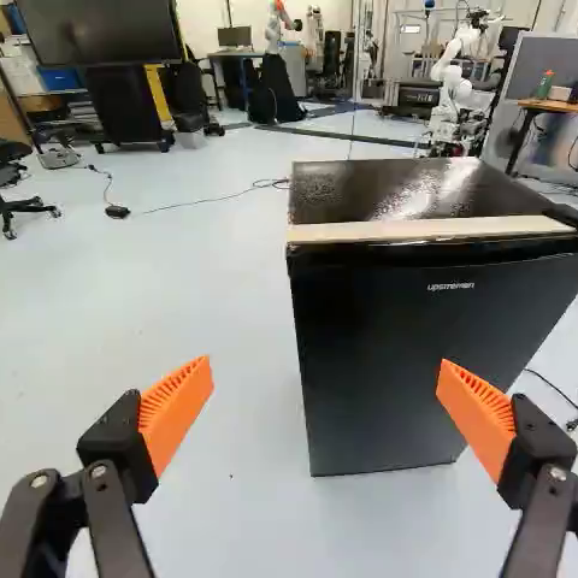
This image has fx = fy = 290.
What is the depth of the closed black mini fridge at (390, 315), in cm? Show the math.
Physical size ~ 46.3 cm
Edges: (294, 319), (564, 310)
Size in pixels = sqrt((564 - 294)**2 + (319 - 310)**2) = 270 px
Distance = focal length * physical size / size in pixels = 290 * 46.3 / 270 = 49.7 cm
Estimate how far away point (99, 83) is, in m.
3.36
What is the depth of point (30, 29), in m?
2.67
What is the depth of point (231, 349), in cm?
128.7
